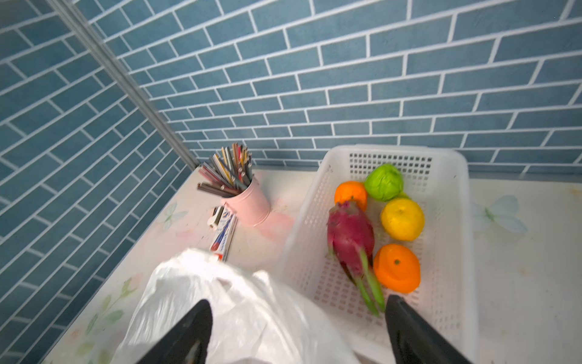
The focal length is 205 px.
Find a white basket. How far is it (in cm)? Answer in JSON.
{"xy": [453, 284], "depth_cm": 28.5}
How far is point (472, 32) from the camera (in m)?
0.318
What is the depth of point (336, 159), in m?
0.487
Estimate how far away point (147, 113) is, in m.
0.695
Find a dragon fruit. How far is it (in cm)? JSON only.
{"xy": [349, 240], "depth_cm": 36.0}
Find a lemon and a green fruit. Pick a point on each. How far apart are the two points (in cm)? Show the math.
Lemon: pixel (402, 219), depth ≈ 36.9 cm
Green fruit: pixel (384, 182), depth ≈ 39.4 cm
Offset in the image plane ≈ 6.7 cm
Depth offset = 39.4 - 36.9 = 2.5 cm
Distance = √(offset in the image plane² + depth offset²) = √(6.7² + 2.5²) = 7.2 cm
